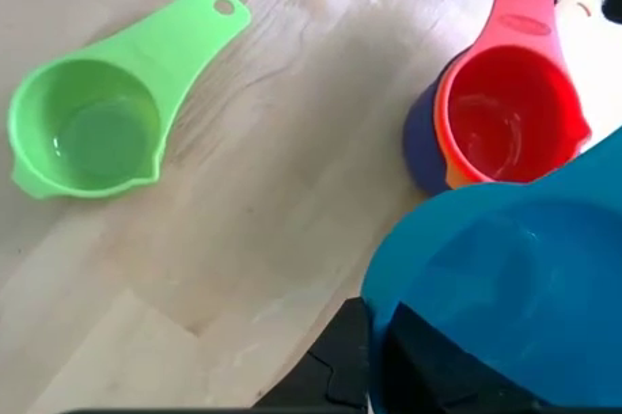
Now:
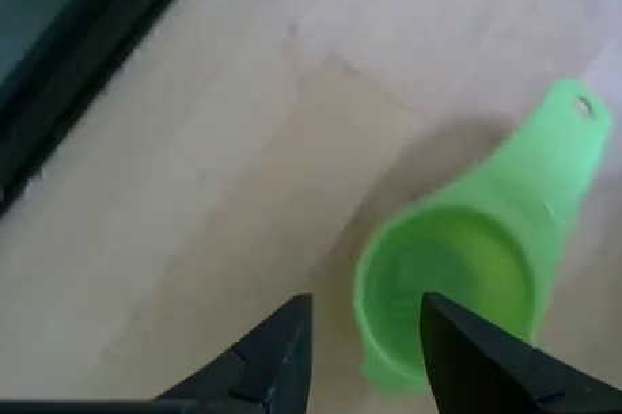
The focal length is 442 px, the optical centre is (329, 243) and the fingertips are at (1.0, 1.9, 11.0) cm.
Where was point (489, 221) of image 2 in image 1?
[128, 75]
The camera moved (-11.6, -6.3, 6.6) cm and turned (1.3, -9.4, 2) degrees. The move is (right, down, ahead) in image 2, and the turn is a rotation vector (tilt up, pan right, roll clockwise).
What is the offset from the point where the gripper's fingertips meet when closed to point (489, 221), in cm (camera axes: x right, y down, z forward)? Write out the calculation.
Match in image 1: (128, 75)
Lens distortion: small
Corrected for the turn = (128, 75) rotated by (-1.3, 9.4, -2) degrees = (206, 101)
Parallax in x = 206 - 489 = -283 px
Pixels from centre = 206 - 329 = -123 px
Depth = (focal length * move right - pixels from centre * move ahead) / parallax = (442 * (-11.6) - (-123) * 6.6) / (-283) = (-5127.2 - (-811.8)) / (-283) = -4315.4 / (-283) = 15.2 cm
Right of the camera = (x - centre x) * depth / focal length = (489 - 329) * 15.2 / 442 = 5.5 cm
Down from the camera = (y - centre y) * depth / focal length = (221 - 243) * 15.2 / 442 = -0.8 cm
From the fingertips = (right, down, depth) - fingertips = (5.5, -0.8, 15.2) - (1.0, 1.9, 11.0) = (4.5, -2.7, 4.2) cm
Between the fingers? no
